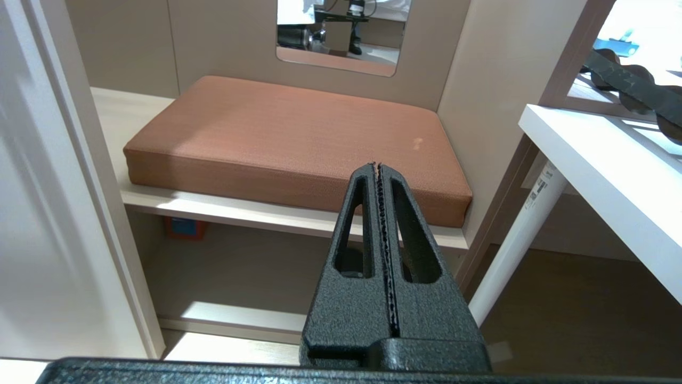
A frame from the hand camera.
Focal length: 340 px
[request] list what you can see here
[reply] A padded cushion on a bench with an open space under it, a white table with a white leg, a cutout in the back panel, and the black gripper.
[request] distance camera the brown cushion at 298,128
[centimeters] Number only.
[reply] 78.2
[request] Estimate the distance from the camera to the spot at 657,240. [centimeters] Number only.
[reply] 28.1
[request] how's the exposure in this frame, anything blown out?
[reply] Mostly well lit, but the bright areas at the right edge are washed out.
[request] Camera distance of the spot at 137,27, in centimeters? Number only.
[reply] 91.8
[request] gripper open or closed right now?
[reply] It looks closed, with the two black fingers together.
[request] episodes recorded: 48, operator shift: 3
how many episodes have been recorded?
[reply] 48 episodes
